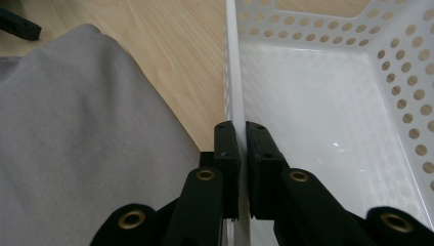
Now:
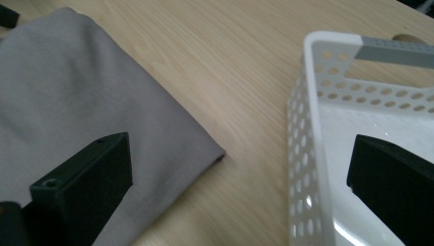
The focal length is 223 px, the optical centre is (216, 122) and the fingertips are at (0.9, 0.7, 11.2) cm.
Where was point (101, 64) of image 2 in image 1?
[117, 99]
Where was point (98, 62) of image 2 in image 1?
[114, 96]
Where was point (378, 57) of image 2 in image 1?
out of view
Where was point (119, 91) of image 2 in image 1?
[133, 137]
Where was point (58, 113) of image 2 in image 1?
[59, 173]
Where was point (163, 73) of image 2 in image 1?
[186, 109]
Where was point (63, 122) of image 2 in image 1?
[64, 186]
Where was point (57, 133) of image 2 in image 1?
[56, 202]
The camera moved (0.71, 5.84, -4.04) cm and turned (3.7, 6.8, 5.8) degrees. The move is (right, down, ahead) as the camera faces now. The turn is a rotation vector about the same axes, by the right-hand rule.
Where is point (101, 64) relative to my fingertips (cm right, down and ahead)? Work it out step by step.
In image 1: (117, 99)
Lens distortion: small
Corrected for the turn = (117, 99) rotated by (-3.7, -6.8, -5.8) degrees = (83, 125)
Parallax in y = 125 - 64 = 61 px
Pixels from centre = 125 - 122 = 3 px
Depth = (focal length × move down - pixels from centre × move ahead) / parallax = (223 × 5.84 - 3 × (-4.04)) / 61 = (1302.32 - (-12.12)) / 61 = 1314.44 / 61 = 21.5 cm
Right of the camera = (x - centre x) × depth / focal length = (101 - 216) × 21.5 / 223 = -11.1 cm
Down from the camera = (y - centre y) × depth / focal length = (64 - 122) × 21.5 / 223 = -5.6 cm
From the fingertips = (right, down, depth) - fingertips = (-11.1, -5.6, 21.5) - (0.9, 0.7, 11.2) = (-12.0, -6.3, 10.3) cm
Between the fingers? no
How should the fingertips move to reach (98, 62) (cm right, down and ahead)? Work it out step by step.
In image 1: (114, 96)
Lens distortion: small
Corrected for the turn = (114, 96) rotated by (-3.7, -6.8, -5.8) degrees = (79, 122)
Parallax in y = 122 - 62 = 60 px
Pixels from centre = 122 - 122 = 0 px
Depth = (focal length × move down - pixels from centre × move ahead) / parallax = (223 × 5.84 - 0 × (-4.04)) / 60 = (1302.32 - 0) / 60 = 1302.32 / 60 = 21.7 cm
Right of the camera ≈ -11.6 cm
Down from the camera ≈ -6.0 cm
From the fingertips = (right, down, depth) - fingertips = (-11.6, -6.0, 21.7) - (0.9, 0.7, 11.2) = (-12.5, -6.7, 10.5) cm
Between the fingers? no
